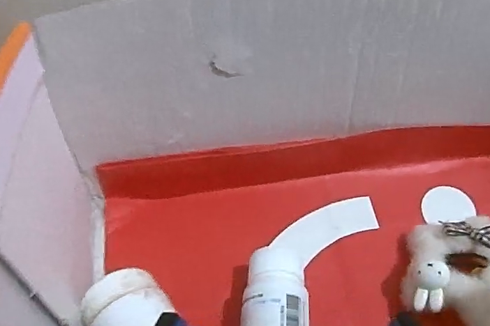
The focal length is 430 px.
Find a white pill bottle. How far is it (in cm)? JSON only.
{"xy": [276, 299], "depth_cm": 16.1}
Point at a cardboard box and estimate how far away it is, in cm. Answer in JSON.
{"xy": [187, 70], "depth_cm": 18.0}
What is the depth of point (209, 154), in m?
0.213
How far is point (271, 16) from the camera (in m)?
0.171
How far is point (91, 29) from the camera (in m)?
0.148
